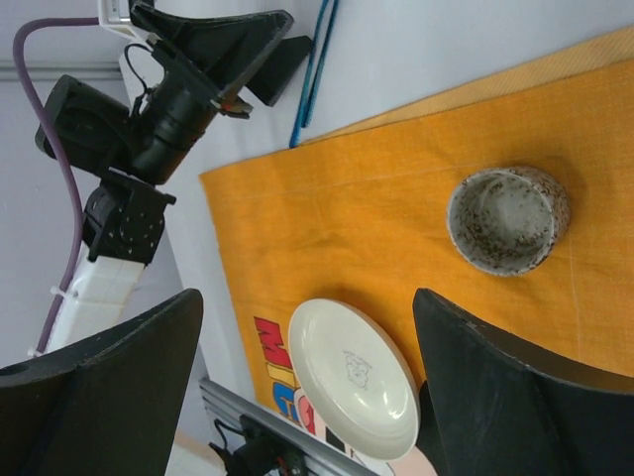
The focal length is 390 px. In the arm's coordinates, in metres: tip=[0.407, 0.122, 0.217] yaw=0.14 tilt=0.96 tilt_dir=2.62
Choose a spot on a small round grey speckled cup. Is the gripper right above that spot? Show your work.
Small round grey speckled cup: at (507, 213)
Going straight down, the gripper lands at: (514, 209)
Offset right in the picture: about -0.005 m
Offset up in the picture: about -0.004 m
Picture right, in the arm's axes = (cos(yaw), sin(yaw)) = (cos(0.14), sin(0.14)) = (0.990, 0.140)
Picture up, in the arm's axes = (-sin(yaw), cos(yaw)) = (-0.140, 0.990)
Move = offset right * picture right + offset up * picture up = -0.005 * (0.990, 0.140) + (-0.004) * (-0.140, 0.990) = (-0.004, -0.005) m
Goal = tip + move = (0.407, 0.122) + (-0.004, -0.005) = (0.403, 0.117) m
Length of the move = sqrt((-0.004)^2 + (-0.005)^2) = 0.006 m
Lined up (within 0.02 m)? 0.006 < 0.02, so yes
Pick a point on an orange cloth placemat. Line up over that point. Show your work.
Orange cloth placemat: at (338, 218)
Going straight down, the gripper lands at: (514, 209)
Offset right in the picture: about -0.178 m
Offset up in the picture: about -0.049 m
Picture right, in the arm's axes = (cos(yaw), sin(yaw)) = (cos(0.14), sin(0.14)) = (0.990, 0.140)
Picture up, in the arm's axes = (-sin(yaw), cos(yaw)) = (-0.140, 0.990)
Move = offset right * picture right + offset up * picture up = -0.178 * (0.990, 0.140) + (-0.049) * (-0.140, 0.990) = (-0.169, -0.073) m
Goal = tip + move = (0.407, 0.122) + (-0.169, -0.073) = (0.238, 0.049) m
Length of the move = sqrt((-0.169)^2 + (-0.073)^2) = 0.184 m
Already lined up (within 0.02 m)? 0.184 >= 0.02, so no
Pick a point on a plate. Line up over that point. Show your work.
Plate: at (353, 374)
Going straight down, the gripper lands at: (514, 209)
Offset right in the picture: about -0.152 m
Offset up in the picture: about -0.238 m
Picture right, in the arm's axes = (cos(yaw), sin(yaw)) = (cos(0.14), sin(0.14)) = (0.990, 0.140)
Picture up, in the arm's axes = (-sin(yaw), cos(yaw)) = (-0.140, 0.990)
Move = offset right * picture right + offset up * picture up = -0.152 * (0.990, 0.140) + (-0.238) * (-0.140, 0.990) = (-0.117, -0.257) m
Goal = tip + move = (0.407, 0.122) + (-0.117, -0.257) = (0.290, -0.135) m
Length of the move = sqrt((-0.117)^2 + (-0.257)^2) = 0.282 m
Already lined up (within 0.02 m)? 0.282 >= 0.02, so no
